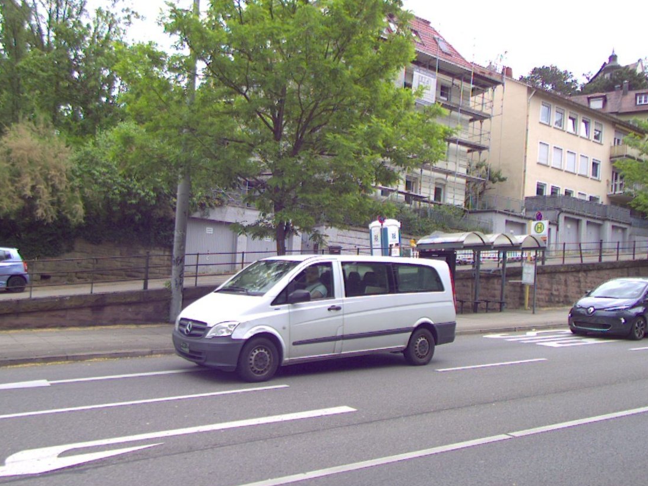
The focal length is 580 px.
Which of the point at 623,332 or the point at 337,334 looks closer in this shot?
the point at 337,334

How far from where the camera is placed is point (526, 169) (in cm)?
4545

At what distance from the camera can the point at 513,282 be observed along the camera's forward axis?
24668mm

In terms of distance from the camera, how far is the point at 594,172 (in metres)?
51.1

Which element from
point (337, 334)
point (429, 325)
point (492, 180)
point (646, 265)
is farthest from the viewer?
point (492, 180)

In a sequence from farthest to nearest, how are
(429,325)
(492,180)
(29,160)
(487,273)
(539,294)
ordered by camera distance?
1. (492,180)
2. (539,294)
3. (487,273)
4. (29,160)
5. (429,325)

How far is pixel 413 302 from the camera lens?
1050cm

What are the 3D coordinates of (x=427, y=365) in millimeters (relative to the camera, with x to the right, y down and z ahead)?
(1741, 2000, 10094)

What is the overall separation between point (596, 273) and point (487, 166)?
18.0m

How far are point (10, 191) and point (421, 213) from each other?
23.2 meters

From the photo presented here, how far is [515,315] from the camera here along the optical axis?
19.0 metres

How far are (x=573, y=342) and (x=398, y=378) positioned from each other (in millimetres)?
6758

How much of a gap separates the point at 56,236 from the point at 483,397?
18867 mm

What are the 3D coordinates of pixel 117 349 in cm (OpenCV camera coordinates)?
(-378, 186, 1028)

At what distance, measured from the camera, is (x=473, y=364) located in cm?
1031

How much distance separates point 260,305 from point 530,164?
40.9m

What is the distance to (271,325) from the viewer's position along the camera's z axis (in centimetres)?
860

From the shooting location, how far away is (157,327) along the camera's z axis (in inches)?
517

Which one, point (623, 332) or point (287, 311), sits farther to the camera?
point (623, 332)

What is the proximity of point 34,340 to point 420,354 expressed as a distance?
23.8 ft

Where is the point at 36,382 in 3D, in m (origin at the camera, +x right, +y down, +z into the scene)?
(-3.92, 1.82, 7.52)

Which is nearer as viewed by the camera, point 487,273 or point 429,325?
point 429,325

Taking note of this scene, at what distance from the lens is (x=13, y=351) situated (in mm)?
9334
